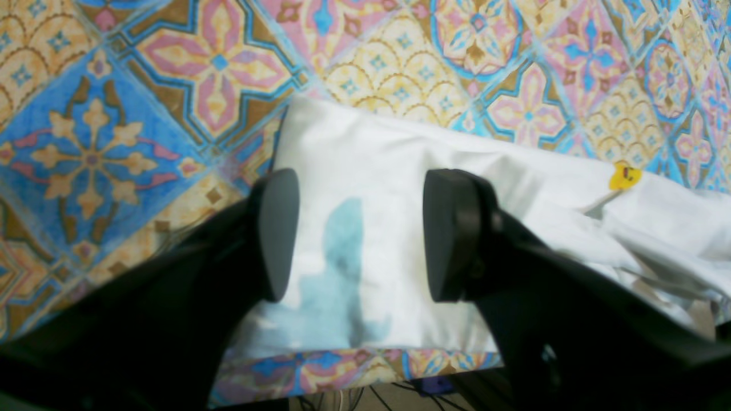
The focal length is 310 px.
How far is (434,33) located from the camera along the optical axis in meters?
0.242

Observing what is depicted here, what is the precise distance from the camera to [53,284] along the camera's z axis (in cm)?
17.1

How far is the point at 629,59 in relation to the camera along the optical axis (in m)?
0.313

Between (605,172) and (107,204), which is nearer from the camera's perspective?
(107,204)

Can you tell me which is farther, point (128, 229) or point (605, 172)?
point (605, 172)

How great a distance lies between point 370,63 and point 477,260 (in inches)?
7.40

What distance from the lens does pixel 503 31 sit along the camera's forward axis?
0.864 feet

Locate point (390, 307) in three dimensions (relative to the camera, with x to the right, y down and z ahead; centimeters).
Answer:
(1.4, 7.0, 21.9)

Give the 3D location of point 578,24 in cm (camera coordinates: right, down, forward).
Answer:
(19.5, -17.3, 28.9)

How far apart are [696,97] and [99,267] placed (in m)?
0.581

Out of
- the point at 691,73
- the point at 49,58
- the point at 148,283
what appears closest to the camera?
the point at 148,283

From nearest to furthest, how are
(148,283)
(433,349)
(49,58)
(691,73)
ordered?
(148,283) → (49,58) → (433,349) → (691,73)

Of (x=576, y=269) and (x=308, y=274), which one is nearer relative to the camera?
(x=576, y=269)

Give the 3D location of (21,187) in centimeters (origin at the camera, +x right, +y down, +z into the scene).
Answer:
(-19.1, -1.2, 16.5)

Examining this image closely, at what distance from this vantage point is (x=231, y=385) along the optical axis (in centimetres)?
20.3

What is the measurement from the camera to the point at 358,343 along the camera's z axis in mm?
213

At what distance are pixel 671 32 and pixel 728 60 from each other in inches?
4.47

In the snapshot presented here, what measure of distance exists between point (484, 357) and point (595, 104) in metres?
0.264

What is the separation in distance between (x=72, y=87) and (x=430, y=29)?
0.236 metres

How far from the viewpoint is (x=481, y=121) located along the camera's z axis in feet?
0.858

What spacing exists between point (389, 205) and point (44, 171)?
19.9 centimetres

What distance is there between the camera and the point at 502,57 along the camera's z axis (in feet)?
0.868

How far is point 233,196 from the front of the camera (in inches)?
7.83
